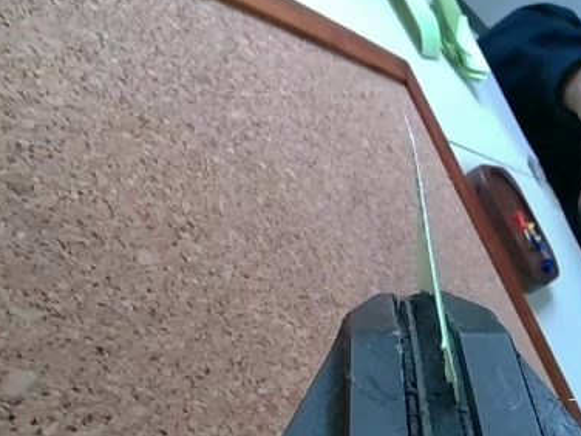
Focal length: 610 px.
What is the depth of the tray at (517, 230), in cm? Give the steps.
Physical size: about 8.7 cm
Endpoints: (485, 166), (545, 285)
Size in the image = sqrt((545 - 485)^2 + (285 - 166)^2) = 133 px
Distance = focal length * physical size / size in the image = 610 * 8.7 / 133 = 39.9 cm
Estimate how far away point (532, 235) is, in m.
0.409
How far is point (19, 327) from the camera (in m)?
0.100
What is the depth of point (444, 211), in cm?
30.5
